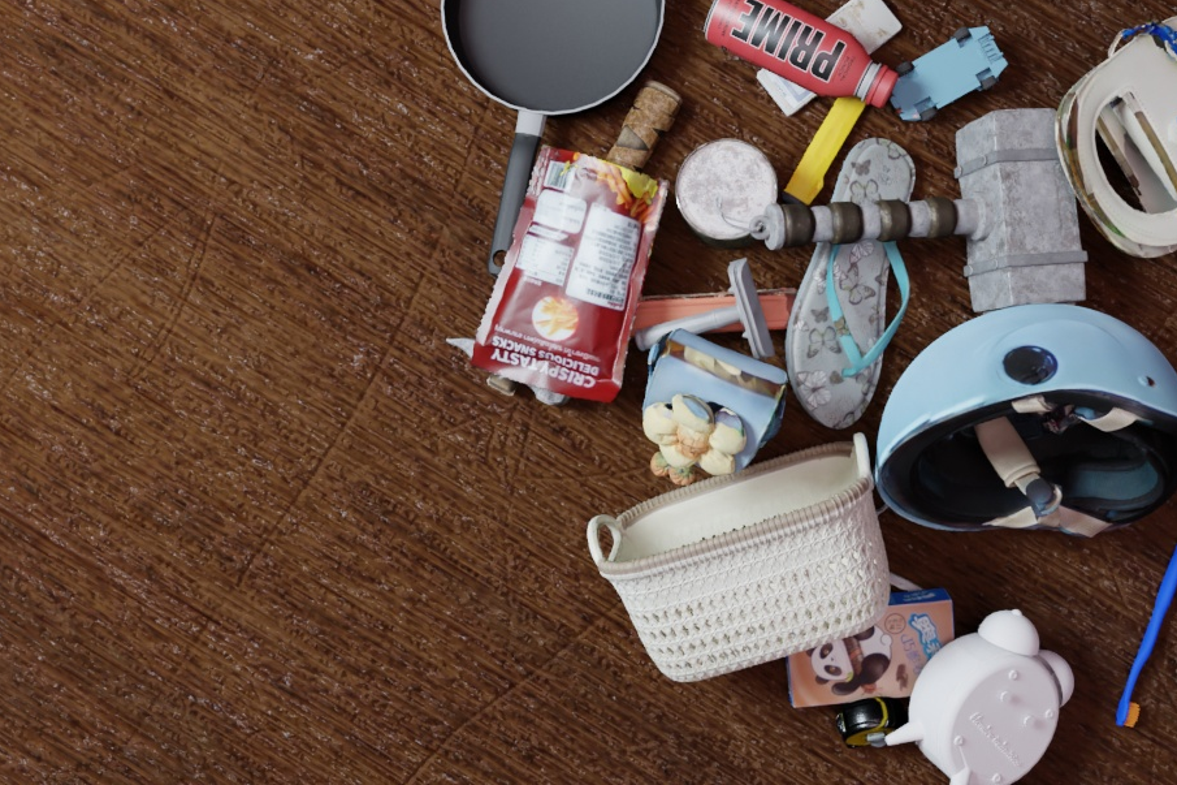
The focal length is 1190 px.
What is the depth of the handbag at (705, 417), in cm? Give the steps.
Endpoints: (682, 329), (682, 485)
True size: about 13.1 cm
Apparent size = 485 - 329 = 156 px
Distance from the camera = focal length * true size / apparent size = 1190 * 13.1 / 156 = 99.9 cm
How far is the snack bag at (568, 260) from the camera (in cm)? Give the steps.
Endpoints: (620, 165), (539, 398)
True size: about 21.6 cm
Apparent size = sqrt((620 - 539)^2 + (398 - 165)^2) = 247 px
Distance from the camera = focal length * true size / apparent size = 1190 * 21.6 / 247 = 104.1 cm
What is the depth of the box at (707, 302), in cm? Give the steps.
Endpoints: (635, 310), (790, 309)
True size: about 14.2 cm
Apparent size = sqrt((790 - 635)^2 + (310 - 309)^2) = 155 px
Distance from the camera = focal length * true size / apparent size = 1190 * 14.2 / 155 = 109.0 cm
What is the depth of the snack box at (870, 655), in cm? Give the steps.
Endpoints: (788, 657), (953, 639)
True size: about 14.9 cm
Apparent size = sqrt((953 - 788)^2 + (657 - 639)^2) = 166 px
Distance from the camera = focal length * true size / apparent size = 1190 * 14.9 / 166 = 106.8 cm
